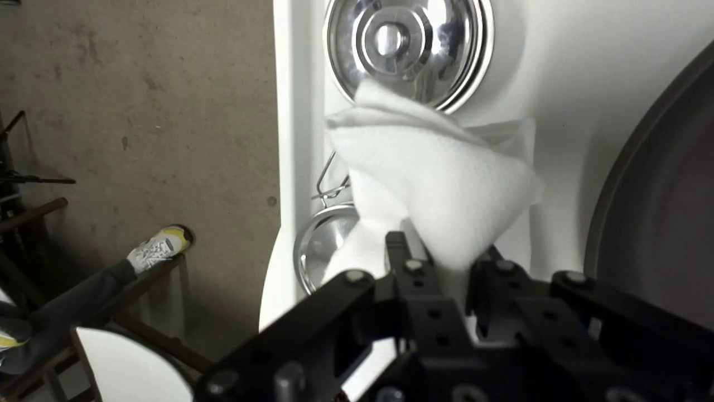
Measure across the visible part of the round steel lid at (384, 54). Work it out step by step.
True span ≈ 9.2 cm
Edge pixels: (327, 54), (480, 54)
Span in pixels = 480 − 327 = 153 px
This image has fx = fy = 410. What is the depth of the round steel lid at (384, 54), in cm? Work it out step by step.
Depth = focal length × true span / span in pixels = 410 × 9.2 / 153 = 24.7 cm
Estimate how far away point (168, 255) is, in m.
1.512
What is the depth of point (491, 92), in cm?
25.9
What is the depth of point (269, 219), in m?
1.365
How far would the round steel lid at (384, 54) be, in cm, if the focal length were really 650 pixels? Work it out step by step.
Depth = focal length × true span / span in pixels = 650 × 9.2 / 153 = 39.1 cm
